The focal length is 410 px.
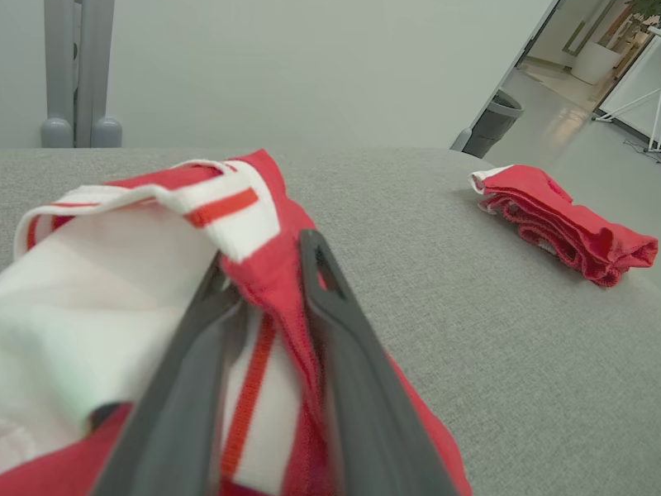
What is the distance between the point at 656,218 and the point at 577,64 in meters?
2.514

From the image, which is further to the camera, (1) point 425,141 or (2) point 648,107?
(2) point 648,107

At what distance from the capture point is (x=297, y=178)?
361 mm

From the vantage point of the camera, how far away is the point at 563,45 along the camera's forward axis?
398.5 centimetres

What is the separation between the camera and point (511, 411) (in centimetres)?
25.6

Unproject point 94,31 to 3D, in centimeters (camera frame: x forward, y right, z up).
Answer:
(44.4, -29.5, 27.4)

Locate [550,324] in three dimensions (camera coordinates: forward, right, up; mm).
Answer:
(340, 167, -58)

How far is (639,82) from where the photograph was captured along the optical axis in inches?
122.65

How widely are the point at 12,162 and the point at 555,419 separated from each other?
38.8cm

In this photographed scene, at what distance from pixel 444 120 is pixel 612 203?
1.493 metres

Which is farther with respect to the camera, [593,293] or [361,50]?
[361,50]

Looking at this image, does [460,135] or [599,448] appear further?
[460,135]

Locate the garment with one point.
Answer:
(64, 332)

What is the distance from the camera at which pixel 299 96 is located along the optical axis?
2.357 feet

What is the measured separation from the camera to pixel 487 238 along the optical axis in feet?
1.317

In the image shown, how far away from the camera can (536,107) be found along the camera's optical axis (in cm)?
302.8

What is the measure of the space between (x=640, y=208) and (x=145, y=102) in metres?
2.444

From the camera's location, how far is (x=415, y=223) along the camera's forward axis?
0.368 m
